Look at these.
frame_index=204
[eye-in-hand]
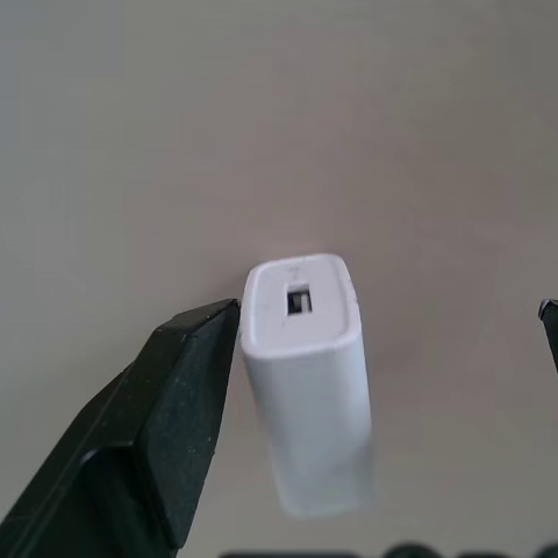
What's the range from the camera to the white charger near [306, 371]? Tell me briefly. 8.8 cm or so.
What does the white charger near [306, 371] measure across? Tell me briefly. The white charger near [306, 371]: about 2.2 cm.
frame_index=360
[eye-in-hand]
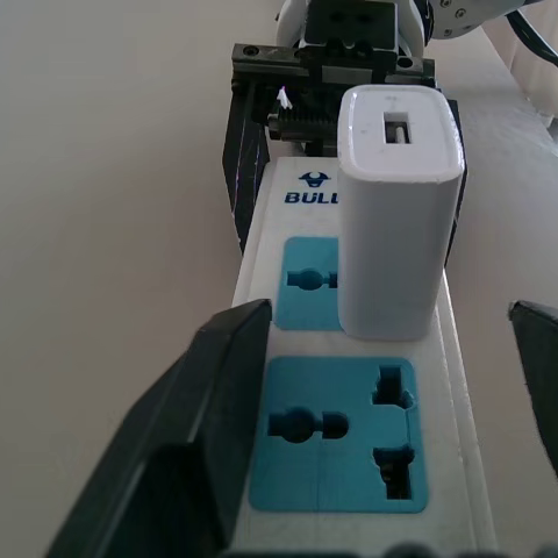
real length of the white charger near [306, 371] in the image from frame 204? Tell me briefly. Somewhere around 6.1 cm.
